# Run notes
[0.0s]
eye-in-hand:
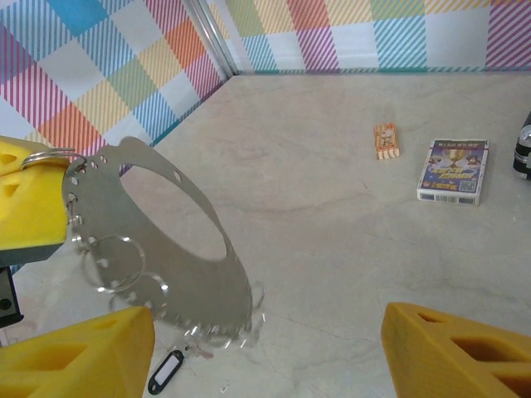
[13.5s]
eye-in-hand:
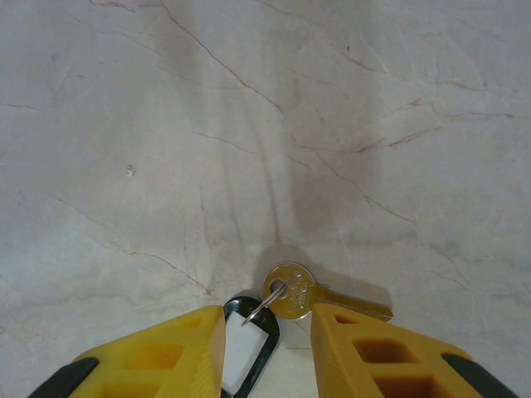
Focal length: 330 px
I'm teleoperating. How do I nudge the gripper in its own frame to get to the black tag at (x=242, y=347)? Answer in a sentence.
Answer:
The gripper-frame move from the fingertips to the black tag at (x=242, y=347) is 1 cm to the left, 2 cm down and 1 cm forward.
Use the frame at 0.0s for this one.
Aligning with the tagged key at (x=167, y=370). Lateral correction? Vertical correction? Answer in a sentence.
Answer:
Before approaching the tagged key at (x=167, y=370), the arm must first move 10 cm to the left and 25 cm down.
